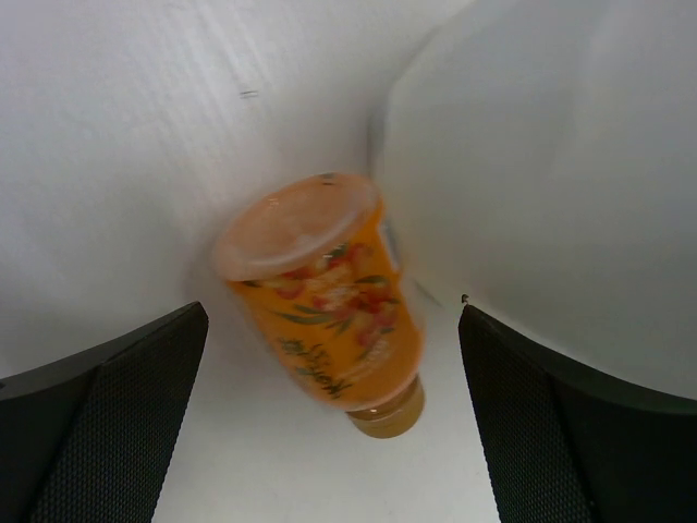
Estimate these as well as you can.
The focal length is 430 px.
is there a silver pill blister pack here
No
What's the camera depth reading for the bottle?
13.1 cm
